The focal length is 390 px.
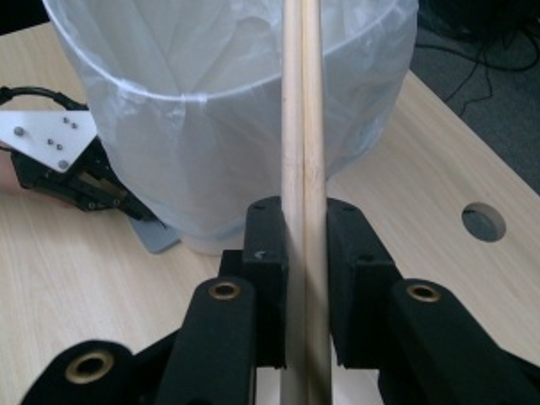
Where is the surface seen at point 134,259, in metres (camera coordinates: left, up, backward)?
(0.137, -0.058, -0.390)

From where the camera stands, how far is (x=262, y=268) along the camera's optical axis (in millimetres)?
75

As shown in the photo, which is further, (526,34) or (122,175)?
(526,34)

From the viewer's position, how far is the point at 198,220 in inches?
11.17

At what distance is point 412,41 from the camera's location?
23.5 cm

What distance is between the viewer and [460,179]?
1.520ft

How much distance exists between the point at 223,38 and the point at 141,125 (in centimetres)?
21.6

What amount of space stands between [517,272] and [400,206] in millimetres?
136

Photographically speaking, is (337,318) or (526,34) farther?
(526,34)

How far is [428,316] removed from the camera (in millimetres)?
63

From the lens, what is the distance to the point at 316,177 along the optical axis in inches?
3.90

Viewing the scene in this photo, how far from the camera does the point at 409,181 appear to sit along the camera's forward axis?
0.457 m

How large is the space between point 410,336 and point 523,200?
48.0 centimetres

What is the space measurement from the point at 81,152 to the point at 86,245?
0.136m

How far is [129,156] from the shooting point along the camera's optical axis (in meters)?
0.229

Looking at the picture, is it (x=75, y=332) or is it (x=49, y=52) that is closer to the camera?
(x=75, y=332)

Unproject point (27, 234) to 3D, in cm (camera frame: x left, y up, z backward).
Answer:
(25.2, -3.3, -39.5)

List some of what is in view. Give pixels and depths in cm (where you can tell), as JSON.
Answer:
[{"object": "sticks", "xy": [303, 93]}, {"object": "bin", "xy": [230, 102], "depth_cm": 18.5}]
